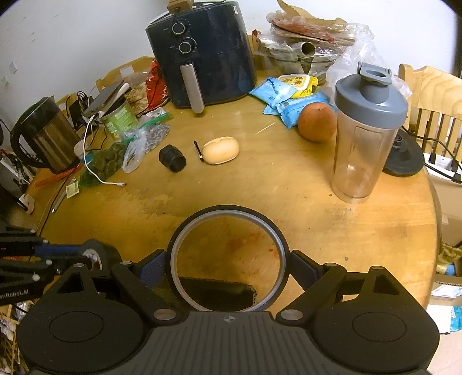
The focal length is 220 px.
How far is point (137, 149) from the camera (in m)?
0.48
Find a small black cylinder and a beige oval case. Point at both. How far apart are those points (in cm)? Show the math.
Small black cylinder: at (171, 159), depth ≈ 40.0 cm
Beige oval case: at (220, 150), depth ≈ 38.4 cm
Offset across the image ≈ 9.5 cm
Depth offset = 40.0 - 38.4 = 1.6 cm
Straight-line distance = √(offset across the image² + depth offset²) = √(9.5² + 1.6²) = 9.6 cm
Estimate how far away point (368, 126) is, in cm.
18.5
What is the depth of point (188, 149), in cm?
46.8
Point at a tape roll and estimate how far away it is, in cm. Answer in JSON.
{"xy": [106, 251], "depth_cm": 17.0}
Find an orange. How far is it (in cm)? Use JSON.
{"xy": [316, 123], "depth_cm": 35.6}
